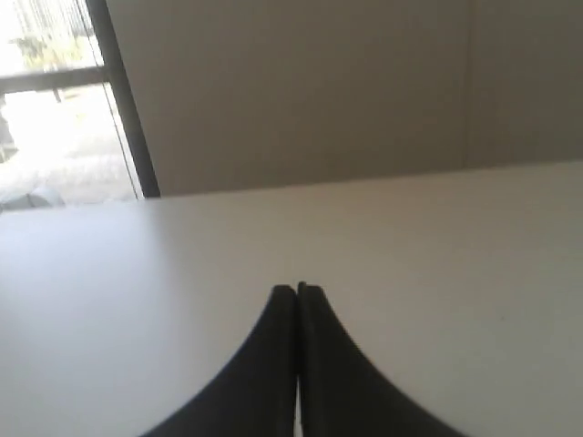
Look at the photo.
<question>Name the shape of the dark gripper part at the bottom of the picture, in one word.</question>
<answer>Triangular</answer>
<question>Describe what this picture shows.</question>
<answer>A dark gripper points over an empty, pale tabletop, with a plain beige-grey wall and a bright window behind it.</answer>
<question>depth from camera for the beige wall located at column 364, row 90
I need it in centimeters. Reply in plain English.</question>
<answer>About 77.2 centimeters.</answer>
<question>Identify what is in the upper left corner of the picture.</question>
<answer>A window with a dark frame</answer>
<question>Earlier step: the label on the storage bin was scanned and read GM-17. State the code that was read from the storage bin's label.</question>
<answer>The storage bin's label read GM-17.</answer>
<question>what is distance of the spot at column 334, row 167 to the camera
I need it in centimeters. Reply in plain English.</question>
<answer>About 82.7 centimeters.</answer>
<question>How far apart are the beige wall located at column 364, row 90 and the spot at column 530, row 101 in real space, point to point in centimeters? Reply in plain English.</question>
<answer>~27.8 centimeters</answer>
